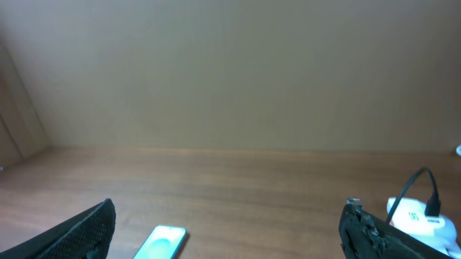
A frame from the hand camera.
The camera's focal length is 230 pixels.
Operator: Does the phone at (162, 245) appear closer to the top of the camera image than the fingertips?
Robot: No.
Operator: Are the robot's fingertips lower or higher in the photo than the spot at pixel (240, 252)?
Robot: In the photo, the robot's fingertips appear higher than the spot at pixel (240, 252).
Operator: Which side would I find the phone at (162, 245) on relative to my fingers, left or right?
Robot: Pretty sure it's left.
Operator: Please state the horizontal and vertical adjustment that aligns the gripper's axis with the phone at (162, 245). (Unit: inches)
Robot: It's 4.6 in to the left and 11.1 in down.
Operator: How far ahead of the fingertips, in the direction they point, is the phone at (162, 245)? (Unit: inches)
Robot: Approximately 8.3 in.
